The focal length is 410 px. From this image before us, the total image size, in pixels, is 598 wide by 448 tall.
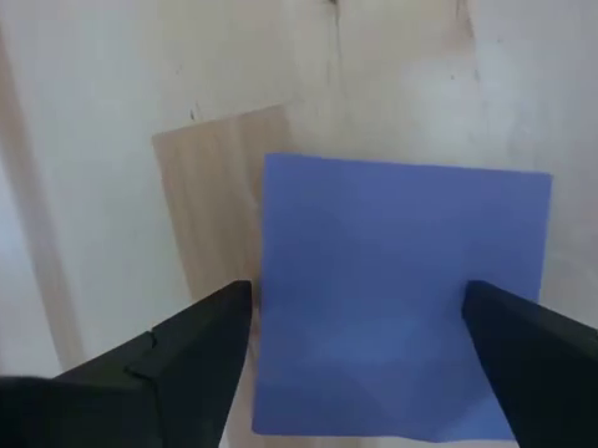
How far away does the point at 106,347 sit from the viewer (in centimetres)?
10.2

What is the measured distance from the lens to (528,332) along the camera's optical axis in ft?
0.25

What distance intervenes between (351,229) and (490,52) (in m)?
0.05

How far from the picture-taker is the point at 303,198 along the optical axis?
0.09 metres

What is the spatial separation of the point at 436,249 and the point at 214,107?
59mm

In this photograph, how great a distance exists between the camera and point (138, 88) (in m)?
0.09

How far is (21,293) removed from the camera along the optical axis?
102 millimetres

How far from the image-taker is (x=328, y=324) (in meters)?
0.09

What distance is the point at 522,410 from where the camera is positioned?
7.9 centimetres

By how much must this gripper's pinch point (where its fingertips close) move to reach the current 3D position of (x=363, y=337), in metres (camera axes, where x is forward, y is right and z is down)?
(-0.016, -0.002, 0.007)

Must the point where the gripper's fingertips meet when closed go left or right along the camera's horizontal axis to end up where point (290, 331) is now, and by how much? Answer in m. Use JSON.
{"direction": "left", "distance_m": 0.019}

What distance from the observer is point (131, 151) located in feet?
0.31

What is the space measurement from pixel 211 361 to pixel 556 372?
6.4cm

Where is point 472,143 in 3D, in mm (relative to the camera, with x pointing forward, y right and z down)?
(90, 40, -18)

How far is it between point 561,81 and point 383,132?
4.1cm

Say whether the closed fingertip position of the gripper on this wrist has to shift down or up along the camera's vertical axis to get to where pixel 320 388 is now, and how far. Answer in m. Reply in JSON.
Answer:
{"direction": "down", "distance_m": 0.019}

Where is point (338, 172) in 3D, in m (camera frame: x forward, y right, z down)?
(0.087, 0.009, -0.011)

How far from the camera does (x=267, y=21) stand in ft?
0.29

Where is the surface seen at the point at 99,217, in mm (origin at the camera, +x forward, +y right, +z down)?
(98, -47, -2)

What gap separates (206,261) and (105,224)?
25 mm

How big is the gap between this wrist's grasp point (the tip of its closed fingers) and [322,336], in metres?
0.02
